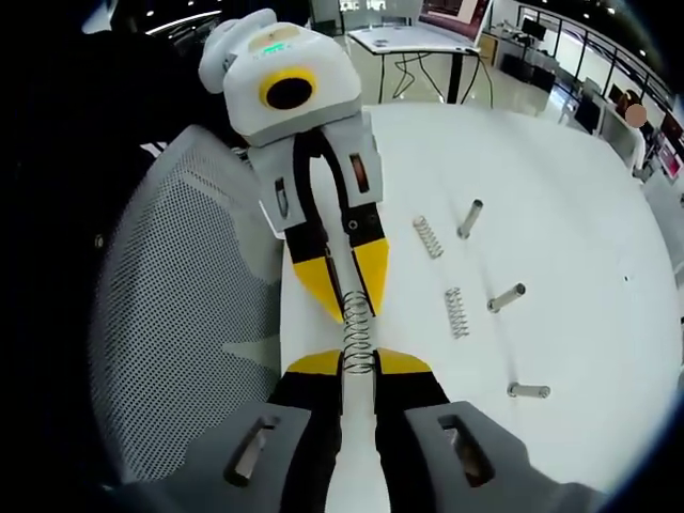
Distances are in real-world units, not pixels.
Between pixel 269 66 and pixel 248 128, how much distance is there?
0.04 metres

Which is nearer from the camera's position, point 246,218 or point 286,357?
point 286,357

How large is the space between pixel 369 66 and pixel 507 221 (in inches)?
33.88

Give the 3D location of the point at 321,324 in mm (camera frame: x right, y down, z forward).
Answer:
(-30, 73, 224)

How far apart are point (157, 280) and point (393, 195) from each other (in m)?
0.29

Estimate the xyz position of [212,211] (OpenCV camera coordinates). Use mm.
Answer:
(-148, -45, 208)

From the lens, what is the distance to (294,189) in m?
0.13

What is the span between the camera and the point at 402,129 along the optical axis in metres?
0.37

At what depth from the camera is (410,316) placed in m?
0.22

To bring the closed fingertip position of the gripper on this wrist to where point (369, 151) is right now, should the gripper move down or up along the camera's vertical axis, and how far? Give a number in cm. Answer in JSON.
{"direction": "up", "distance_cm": 12.5}

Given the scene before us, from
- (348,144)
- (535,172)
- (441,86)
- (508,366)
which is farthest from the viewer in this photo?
(441,86)

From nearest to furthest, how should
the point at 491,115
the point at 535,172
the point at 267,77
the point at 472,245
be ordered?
1. the point at 267,77
2. the point at 472,245
3. the point at 535,172
4. the point at 491,115

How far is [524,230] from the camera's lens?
0.24m

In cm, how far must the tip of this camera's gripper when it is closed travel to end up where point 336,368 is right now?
3.7

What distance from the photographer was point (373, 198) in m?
0.13

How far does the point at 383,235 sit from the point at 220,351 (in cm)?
18.9

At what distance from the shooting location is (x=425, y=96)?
31.06 inches

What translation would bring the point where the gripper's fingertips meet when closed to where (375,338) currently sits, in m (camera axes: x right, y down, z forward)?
(0.020, 0.022, 0.086)

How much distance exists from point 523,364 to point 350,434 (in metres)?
0.20

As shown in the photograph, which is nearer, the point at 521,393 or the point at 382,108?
the point at 521,393

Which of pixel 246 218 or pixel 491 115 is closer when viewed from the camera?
pixel 246 218

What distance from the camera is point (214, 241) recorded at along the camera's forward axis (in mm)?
207

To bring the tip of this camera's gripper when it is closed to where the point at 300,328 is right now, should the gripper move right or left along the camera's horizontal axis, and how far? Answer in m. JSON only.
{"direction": "left", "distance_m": 0.056}

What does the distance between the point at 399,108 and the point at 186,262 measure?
477mm

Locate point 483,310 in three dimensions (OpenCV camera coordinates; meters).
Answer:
(0.142, 0.061, 0.207)

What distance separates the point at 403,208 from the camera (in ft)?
0.92

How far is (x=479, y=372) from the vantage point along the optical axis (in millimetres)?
178
